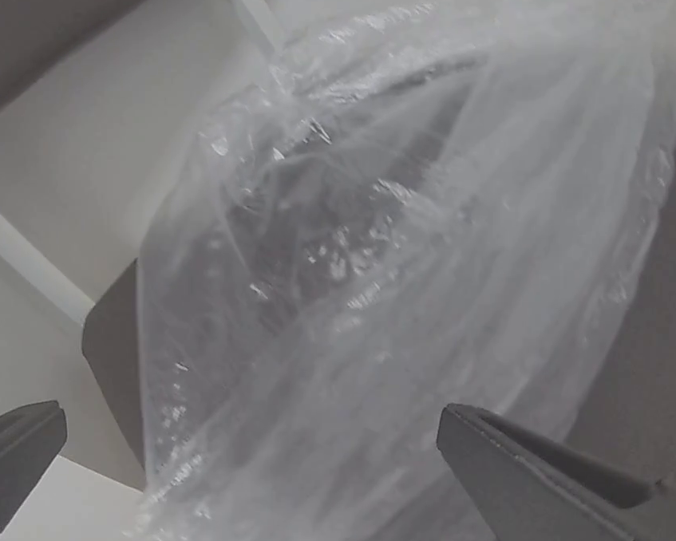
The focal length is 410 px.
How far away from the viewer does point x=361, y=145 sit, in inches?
I'd say 9.5 in.
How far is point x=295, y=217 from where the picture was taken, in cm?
Maybe 22.5 cm.
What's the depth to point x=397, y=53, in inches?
Depth: 10.6 in.
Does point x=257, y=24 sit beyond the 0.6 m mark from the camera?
No.
